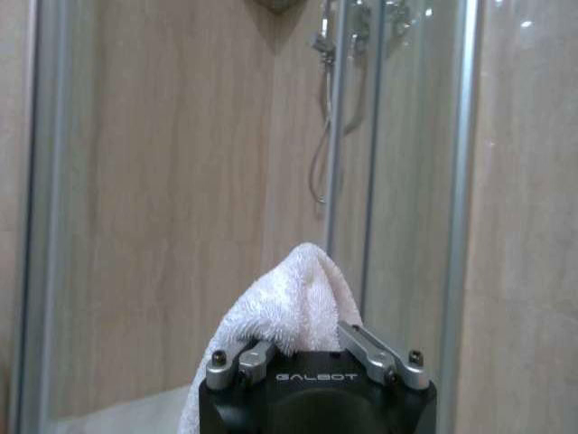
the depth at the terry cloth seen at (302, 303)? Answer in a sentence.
It's 6.3 in away.
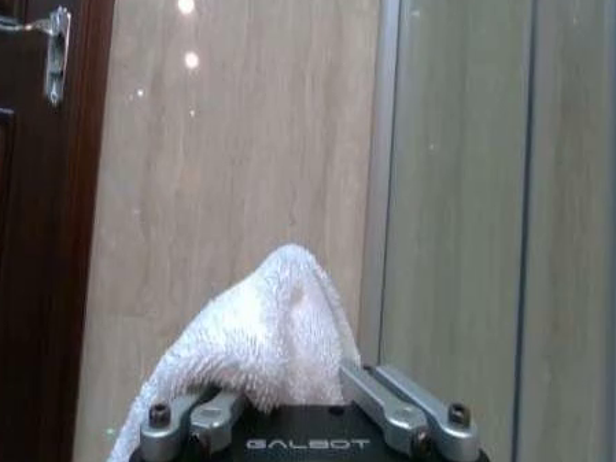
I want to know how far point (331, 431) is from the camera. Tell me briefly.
Roughly 5.4 in from the viewpoint.
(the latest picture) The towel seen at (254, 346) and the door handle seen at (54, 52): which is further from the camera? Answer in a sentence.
The door handle is further away.
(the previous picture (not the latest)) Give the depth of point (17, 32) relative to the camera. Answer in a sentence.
Its depth is about 28.3 in.
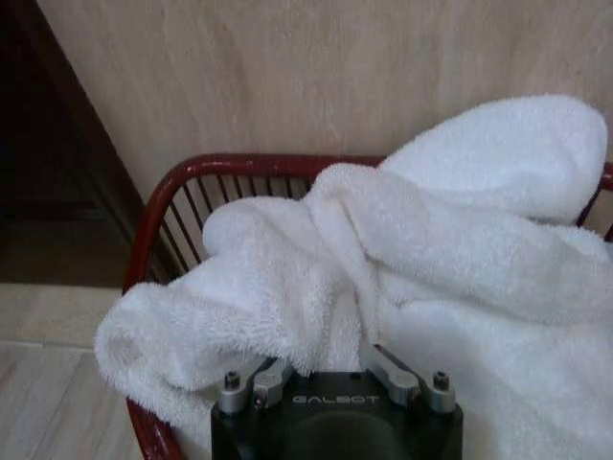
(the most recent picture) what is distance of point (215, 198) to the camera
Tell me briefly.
12.1 in from the camera.
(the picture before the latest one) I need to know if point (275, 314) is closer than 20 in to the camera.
Yes.
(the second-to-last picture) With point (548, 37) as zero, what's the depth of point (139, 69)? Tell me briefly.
Close to 10.2 in.
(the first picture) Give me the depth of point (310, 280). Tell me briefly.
7.0 in.
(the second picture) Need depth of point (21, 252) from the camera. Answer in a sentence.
I'd say 31.9 in.
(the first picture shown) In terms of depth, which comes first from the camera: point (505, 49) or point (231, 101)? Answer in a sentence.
Point (505, 49) is closer to the camera.
